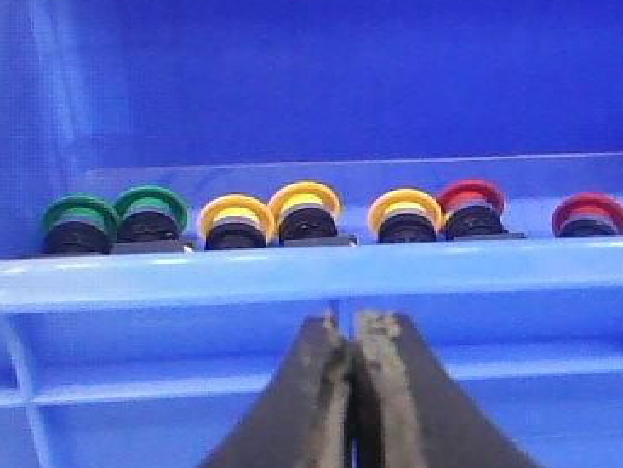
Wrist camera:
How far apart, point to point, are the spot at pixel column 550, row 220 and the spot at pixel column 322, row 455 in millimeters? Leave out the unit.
398
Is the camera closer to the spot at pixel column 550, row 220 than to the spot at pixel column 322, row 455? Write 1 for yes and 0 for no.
0
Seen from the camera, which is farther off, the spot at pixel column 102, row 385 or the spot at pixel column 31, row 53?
spot at pixel column 31, row 53
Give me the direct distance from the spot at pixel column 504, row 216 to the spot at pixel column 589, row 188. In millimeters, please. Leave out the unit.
60
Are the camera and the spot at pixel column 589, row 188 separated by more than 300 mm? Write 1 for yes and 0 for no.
1
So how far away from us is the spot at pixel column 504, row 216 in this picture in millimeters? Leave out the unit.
461
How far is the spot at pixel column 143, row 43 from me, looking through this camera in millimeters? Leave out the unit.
449
